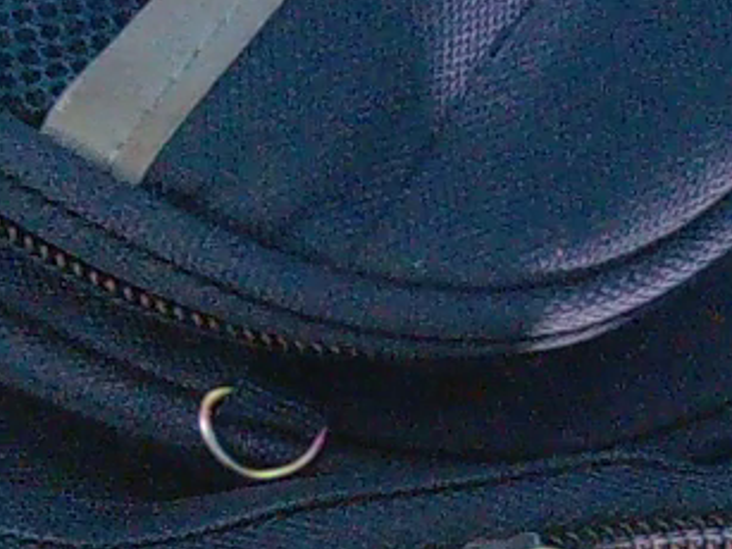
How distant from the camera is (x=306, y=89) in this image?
95 mm

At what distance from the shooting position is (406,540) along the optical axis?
0.296 feet

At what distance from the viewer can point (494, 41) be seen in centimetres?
9.7

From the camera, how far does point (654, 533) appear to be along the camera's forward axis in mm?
89

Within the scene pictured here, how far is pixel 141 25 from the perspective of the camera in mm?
94

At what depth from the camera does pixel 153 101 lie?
0.094 meters

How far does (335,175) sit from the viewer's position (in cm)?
9.5

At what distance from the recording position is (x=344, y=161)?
95 mm
